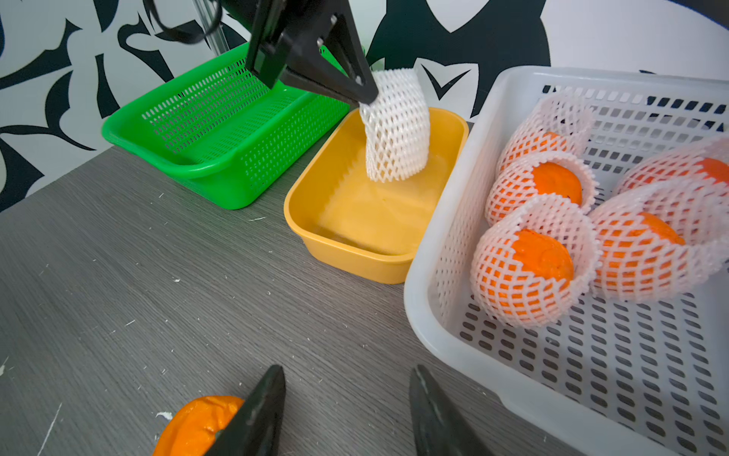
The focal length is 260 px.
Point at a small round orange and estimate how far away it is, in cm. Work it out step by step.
Position in the image: (555, 179)
Opposite edges: (532, 174), (582, 188)
Size in the image = sqrt((582 - 532)**2 + (188 - 174)**2) = 52 px
True size ~ 4.8 cm
Depth = focal length * true size / size in the image = 260 * 4.8 / 52 = 24.0 cm
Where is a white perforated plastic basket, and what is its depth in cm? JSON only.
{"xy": [631, 361], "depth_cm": 20.1}
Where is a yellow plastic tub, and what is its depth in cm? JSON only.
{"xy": [358, 220], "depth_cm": 32.2}
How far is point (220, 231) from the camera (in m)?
0.346
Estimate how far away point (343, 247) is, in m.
0.225
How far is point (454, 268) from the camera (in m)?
0.218
